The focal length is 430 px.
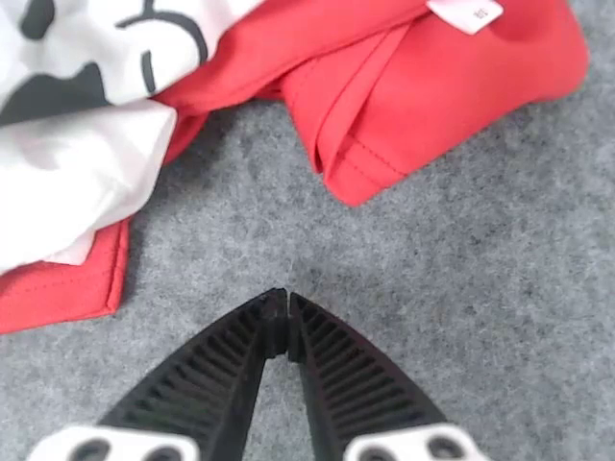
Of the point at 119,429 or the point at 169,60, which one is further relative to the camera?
the point at 169,60

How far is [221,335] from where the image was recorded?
0.11 metres

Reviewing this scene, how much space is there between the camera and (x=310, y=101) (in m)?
0.12

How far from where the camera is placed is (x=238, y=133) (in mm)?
143

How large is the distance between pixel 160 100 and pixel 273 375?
0.09m

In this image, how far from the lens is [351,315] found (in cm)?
13.8

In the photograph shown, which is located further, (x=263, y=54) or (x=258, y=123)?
(x=258, y=123)

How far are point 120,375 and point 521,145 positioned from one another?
0.15 meters

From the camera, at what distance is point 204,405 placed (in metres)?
0.08

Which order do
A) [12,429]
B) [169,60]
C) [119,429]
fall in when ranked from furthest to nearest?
[12,429], [169,60], [119,429]

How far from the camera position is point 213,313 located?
137 millimetres

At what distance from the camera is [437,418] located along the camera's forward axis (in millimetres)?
82

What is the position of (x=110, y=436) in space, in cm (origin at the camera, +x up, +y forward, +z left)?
(-3.3, 6.9, 3.3)

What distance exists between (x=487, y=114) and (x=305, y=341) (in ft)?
0.25

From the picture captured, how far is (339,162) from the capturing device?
12.2 centimetres

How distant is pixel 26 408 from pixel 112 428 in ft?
0.28

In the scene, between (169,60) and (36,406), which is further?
(36,406)

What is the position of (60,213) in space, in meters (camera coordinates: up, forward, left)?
(0.004, 0.108, 0.064)

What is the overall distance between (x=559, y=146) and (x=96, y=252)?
151 mm

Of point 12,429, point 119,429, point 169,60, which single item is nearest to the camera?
point 119,429

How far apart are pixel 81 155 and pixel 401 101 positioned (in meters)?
0.08

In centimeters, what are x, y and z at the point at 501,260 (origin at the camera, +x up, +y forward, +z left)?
(-1.0, 14.1, -6.0)

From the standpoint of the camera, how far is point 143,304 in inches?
5.38
